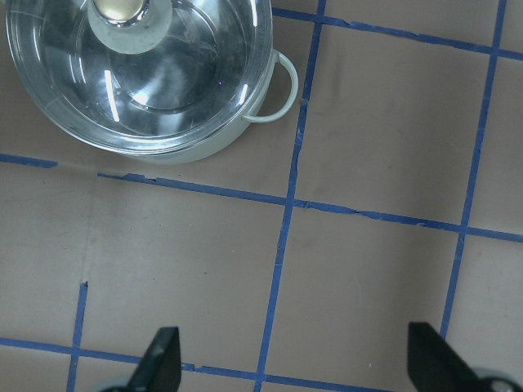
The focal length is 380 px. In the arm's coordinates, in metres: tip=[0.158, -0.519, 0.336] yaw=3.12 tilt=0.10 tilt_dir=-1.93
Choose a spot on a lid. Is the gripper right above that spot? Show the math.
Lid: at (139, 77)
Going straight down, the gripper lands at: (265, 240)
Error right in the picture ≈ -0.133 m
Error up in the picture ≈ 0.188 m
Picture right, in the arm's axes = (cos(yaw), sin(yaw)) = (cos(3.12), sin(3.12)) = (-1.000, 0.022)
Picture up, in the arm's axes = (-sin(yaw), cos(yaw)) = (-0.022, -1.000)
Move = error right × picture right + error up × picture up = -0.133 × (-1.000, 0.022) + 0.188 × (-0.022, -1.000) = (0.129, -0.191) m
Goal = tip + move = (0.158, -0.519) + (0.129, -0.191) = (0.287, -0.710) m
Length of the move = √(0.129² + (-0.191)²) = 0.230 m
Lined up (within 0.02 m)? 0.230 ≥ 0.02, so no
